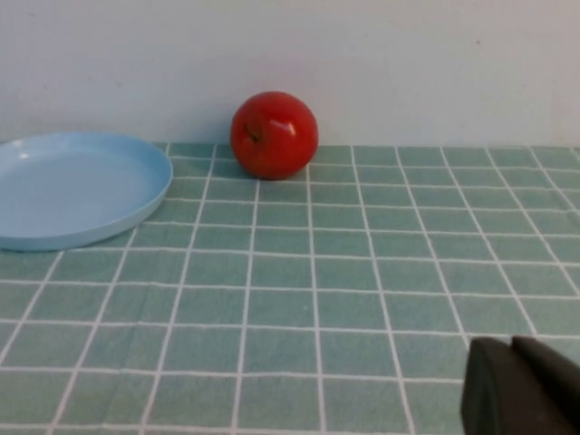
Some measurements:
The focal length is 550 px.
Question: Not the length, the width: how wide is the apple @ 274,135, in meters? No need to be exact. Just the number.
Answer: 0.08

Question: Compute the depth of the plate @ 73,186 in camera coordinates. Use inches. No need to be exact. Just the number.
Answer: 18

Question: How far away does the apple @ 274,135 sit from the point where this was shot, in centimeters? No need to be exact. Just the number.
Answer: 45

